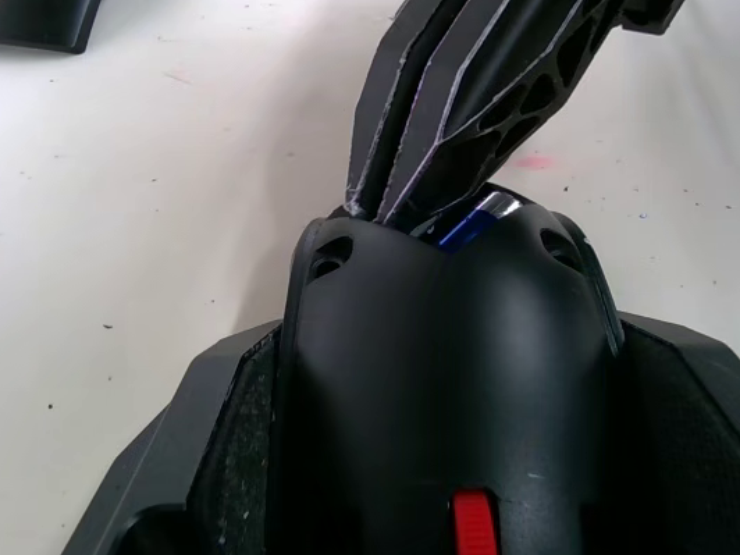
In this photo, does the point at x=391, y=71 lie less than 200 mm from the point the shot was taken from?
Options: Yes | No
Yes
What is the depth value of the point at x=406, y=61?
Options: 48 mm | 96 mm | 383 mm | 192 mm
96 mm
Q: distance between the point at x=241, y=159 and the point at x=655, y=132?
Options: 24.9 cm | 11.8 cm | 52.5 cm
11.8 cm
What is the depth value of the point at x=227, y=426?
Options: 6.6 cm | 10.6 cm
6.6 cm
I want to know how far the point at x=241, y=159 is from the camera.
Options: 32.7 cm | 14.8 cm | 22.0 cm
14.8 cm
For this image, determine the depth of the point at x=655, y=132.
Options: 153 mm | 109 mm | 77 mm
153 mm
